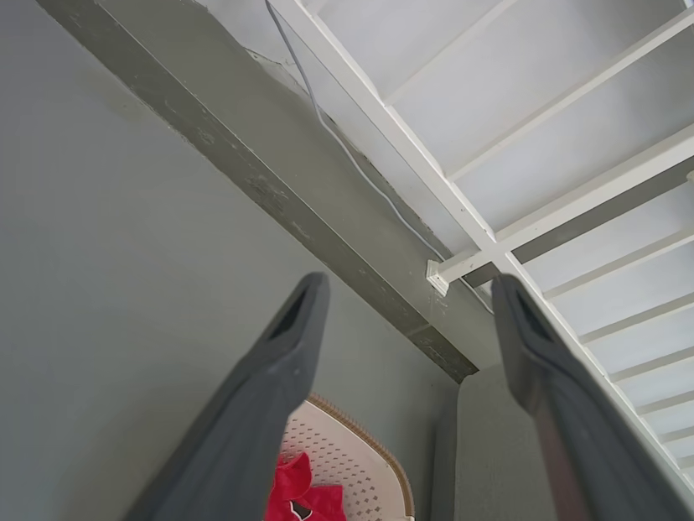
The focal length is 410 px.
Q: How far away from the viewer does the spot at pixel (461,240) sit?
(A) 57cm (B) 226cm (C) 29cm (D) 114cm
A: (D)
Q: Judging from the image, how far is the spot at pixel (402,437) from the spot at pixel (4,176)?
(A) 70cm (B) 45cm (C) 109cm
A: (A)
Q: Which is further into the scene, the spot at pixel (87,252) or the spot at pixel (447,465)?
(A) the spot at pixel (447,465) (B) the spot at pixel (87,252)
A: (A)
Q: Range to the spot at pixel (374,471)?
(A) 54cm (B) 85cm (C) 133cm (D) 209cm
A: (A)
Q: i need the depth for the spot at pixel (4,176)
(A) 29cm (B) 50cm
A: (B)
